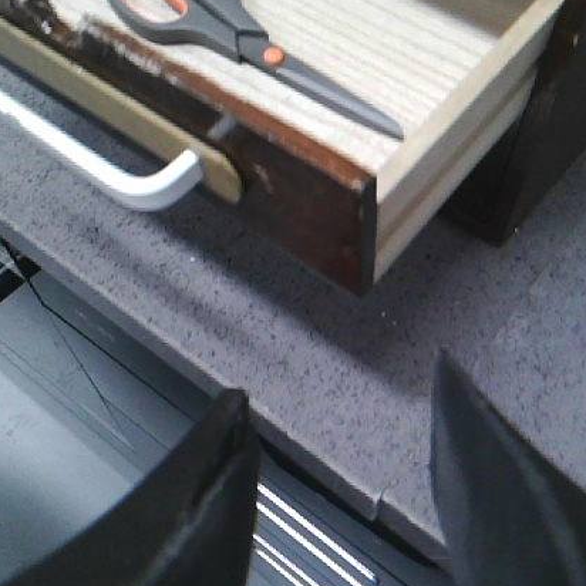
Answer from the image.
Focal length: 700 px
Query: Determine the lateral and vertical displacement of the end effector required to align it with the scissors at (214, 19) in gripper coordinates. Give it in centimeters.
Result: 6.7 centimeters to the left / 5.2 centimeters up
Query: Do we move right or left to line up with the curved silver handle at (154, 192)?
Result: Left
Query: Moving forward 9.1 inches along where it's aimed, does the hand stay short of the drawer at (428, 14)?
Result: Yes
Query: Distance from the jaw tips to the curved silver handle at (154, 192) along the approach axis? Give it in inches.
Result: Roughly 6.5 inches
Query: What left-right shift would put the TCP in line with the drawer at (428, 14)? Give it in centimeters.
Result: 4.5 centimeters to the right
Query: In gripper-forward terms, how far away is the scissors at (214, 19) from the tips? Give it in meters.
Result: Roughly 0.279 meters
